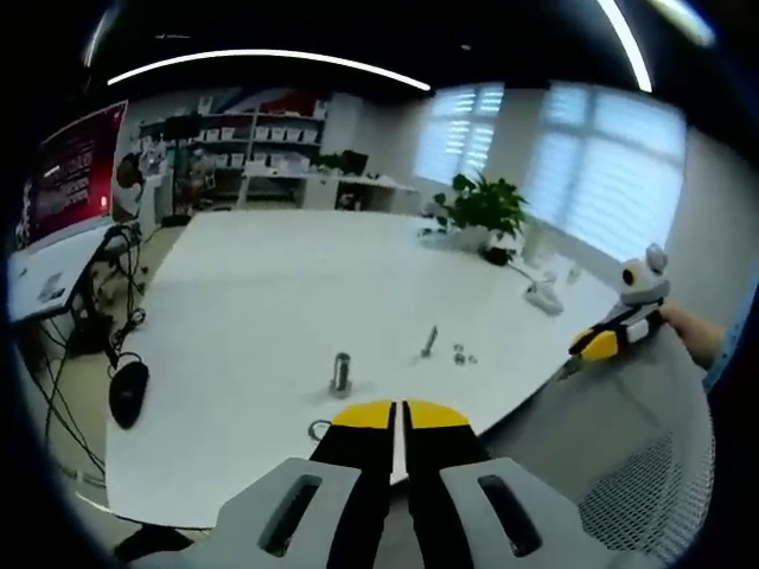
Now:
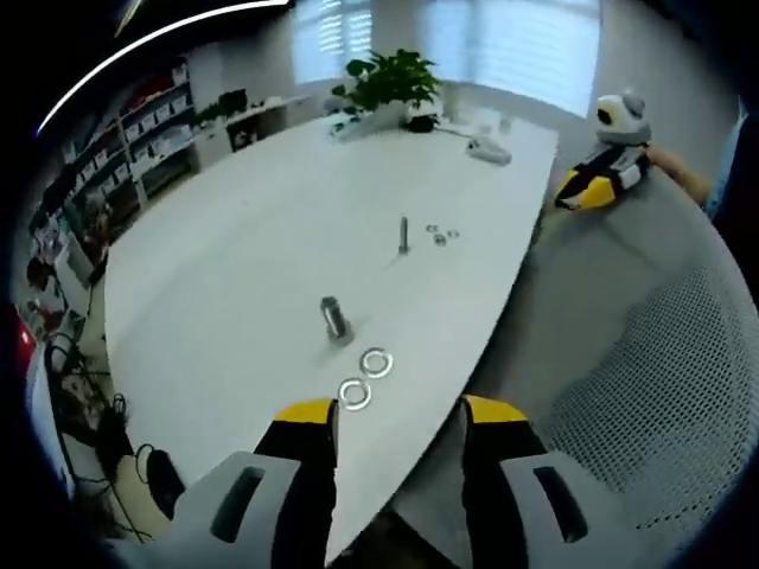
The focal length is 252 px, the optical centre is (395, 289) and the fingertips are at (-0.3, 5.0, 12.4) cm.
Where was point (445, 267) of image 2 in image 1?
[453, 381]
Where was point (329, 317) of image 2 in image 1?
[338, 368]
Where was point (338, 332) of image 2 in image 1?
[339, 385]
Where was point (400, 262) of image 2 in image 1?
[418, 363]
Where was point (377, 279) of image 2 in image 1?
[392, 365]
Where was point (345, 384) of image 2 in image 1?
[318, 423]
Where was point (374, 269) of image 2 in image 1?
[393, 358]
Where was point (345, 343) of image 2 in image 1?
[340, 397]
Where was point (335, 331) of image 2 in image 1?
[337, 383]
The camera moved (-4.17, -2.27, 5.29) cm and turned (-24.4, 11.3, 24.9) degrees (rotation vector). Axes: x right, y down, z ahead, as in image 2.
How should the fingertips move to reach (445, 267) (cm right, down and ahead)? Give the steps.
Match in image 1: (453, 381)
Lens distortion: too large to triangulate
Depth by eye ≈ 36.7 cm
Right of the camera = (x − centre x) × depth / focal length = (445 − 395) × 36.7 / 252 = 7.3 cm
Down from the camera = (y − centre y) × depth / focal length = (267 − 289) × 36.7 / 252 = -3.2 cm
Offset = (right, down, depth) − fingertips = (7.3, -3.2, 36.7) − (-0.3, 5.0, 12.4) = (7.6, -8.2, 24.3) cm
Between the fingers? no
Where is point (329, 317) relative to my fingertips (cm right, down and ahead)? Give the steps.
Match in image 1: (338, 368)
Lens distortion: too large to triangulate
Depth by eye ≈ 25.1 cm
Right of the camera ≈ -6.8 cm
Down from the camera ≈ 2.9 cm
Offset = (right, down, depth) − fingertips = (-6.8, 2.9, 25.1) − (-0.3, 5.0, 12.4) = (-6.5, -2.1, 12.7) cm
Between the fingers? no
